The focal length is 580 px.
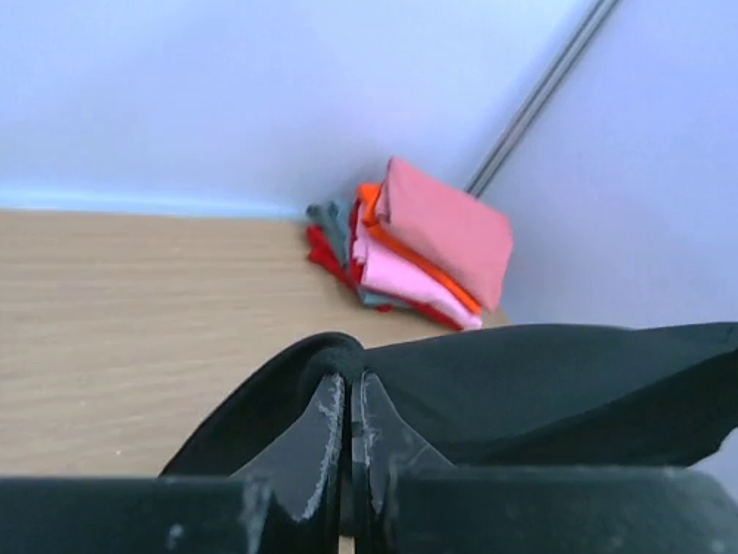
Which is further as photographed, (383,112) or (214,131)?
(383,112)

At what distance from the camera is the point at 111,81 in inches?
29.27

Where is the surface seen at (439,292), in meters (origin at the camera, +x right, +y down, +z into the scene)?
(0.113, 0.025, 0.930)

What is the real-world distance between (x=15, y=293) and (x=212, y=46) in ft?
1.312

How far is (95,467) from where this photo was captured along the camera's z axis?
1.933ft

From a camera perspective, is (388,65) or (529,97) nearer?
(388,65)

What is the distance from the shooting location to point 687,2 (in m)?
0.882

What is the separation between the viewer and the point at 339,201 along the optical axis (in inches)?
41.75

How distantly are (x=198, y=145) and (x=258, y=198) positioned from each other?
0.531 feet

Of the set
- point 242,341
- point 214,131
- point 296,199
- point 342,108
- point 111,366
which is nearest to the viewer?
point 111,366

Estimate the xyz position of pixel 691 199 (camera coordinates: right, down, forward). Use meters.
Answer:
(0.490, -0.117, 0.881)

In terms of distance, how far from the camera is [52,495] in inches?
1.27

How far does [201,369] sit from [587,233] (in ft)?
2.285

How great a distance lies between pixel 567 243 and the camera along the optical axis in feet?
3.480

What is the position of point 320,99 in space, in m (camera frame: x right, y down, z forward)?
(-0.076, -0.274, 0.907)

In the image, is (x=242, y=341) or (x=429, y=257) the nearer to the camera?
(x=242, y=341)

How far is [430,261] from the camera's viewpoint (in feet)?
3.002

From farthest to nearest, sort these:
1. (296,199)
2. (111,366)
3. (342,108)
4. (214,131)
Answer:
1. (296,199)
2. (342,108)
3. (214,131)
4. (111,366)

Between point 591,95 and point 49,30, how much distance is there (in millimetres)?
833

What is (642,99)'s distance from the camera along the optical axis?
37.08 inches

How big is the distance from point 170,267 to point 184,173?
16.2 cm

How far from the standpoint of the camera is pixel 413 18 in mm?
869

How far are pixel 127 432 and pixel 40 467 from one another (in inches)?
3.61
